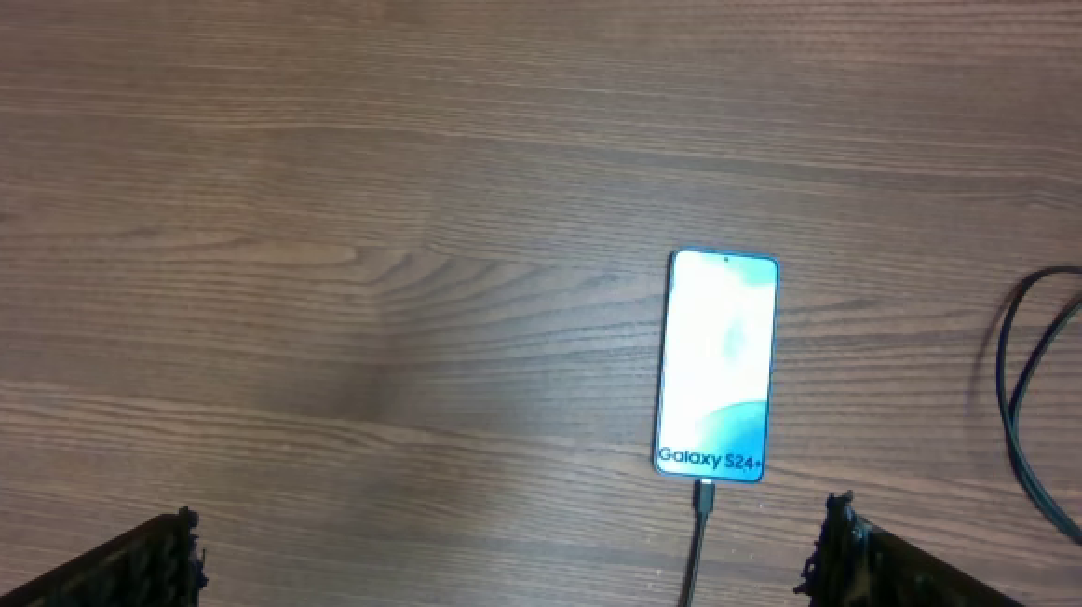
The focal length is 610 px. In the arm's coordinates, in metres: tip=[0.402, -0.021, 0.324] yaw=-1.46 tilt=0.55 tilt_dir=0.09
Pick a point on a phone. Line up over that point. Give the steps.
Phone: at (723, 282)
Going straight down, the gripper lands at: (478, 429)
Error right in the picture: about 0.170 m
Error up in the picture: about 0.104 m
Picture right, in the arm's axes = (cos(yaw), sin(yaw)) = (cos(-1.46), sin(-1.46)) = (0.111, -0.994)
Picture up, in the arm's axes = (-sin(yaw), cos(yaw)) = (0.994, 0.111)
Move = error right * picture right + error up * picture up = 0.170 * (0.111, -0.994) + 0.104 * (0.994, 0.111) = (0.122, -0.157) m
New position = tip + move = (0.402, -0.021) + (0.122, -0.157) = (0.524, -0.178) m
Length of the move = sqrt(0.122^2 + (-0.157)^2) = 0.199 m
Lined up already (within 0.02 m)? 0.199 >= 0.02, so no
